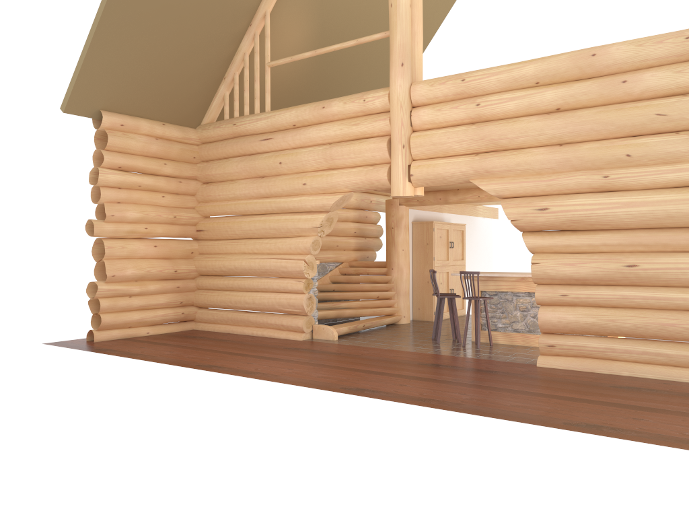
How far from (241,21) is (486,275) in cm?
699

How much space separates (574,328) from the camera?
836 cm

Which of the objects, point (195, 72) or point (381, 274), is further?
point (381, 274)

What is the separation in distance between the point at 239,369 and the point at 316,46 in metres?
8.46

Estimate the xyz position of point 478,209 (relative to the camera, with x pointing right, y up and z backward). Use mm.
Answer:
(4027, 1463, -17900)

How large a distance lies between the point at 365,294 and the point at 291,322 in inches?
105

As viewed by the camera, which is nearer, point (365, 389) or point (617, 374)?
point (365, 389)

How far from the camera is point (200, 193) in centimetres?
1297

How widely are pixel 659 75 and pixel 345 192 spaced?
17.2 feet

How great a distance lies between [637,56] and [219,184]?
322 inches

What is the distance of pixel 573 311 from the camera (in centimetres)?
838

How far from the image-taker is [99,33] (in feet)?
33.8

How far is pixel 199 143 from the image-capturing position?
1313 cm

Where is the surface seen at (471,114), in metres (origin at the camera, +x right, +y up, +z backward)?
(1.99, 2.25, -9.34)

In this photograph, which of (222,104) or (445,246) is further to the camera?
(445,246)

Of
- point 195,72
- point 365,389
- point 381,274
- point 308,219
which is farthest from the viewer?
point 381,274

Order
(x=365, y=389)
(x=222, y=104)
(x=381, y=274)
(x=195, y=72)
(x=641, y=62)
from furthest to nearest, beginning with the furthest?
(x=381, y=274)
(x=222, y=104)
(x=195, y=72)
(x=641, y=62)
(x=365, y=389)

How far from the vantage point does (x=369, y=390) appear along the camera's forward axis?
7122 millimetres

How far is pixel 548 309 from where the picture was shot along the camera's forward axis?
8.59 meters

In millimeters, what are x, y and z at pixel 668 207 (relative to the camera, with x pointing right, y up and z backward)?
(4130, 648, -7607)

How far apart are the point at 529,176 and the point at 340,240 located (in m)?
6.18

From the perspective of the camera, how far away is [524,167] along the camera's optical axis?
8.79 meters

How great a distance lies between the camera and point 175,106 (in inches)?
487
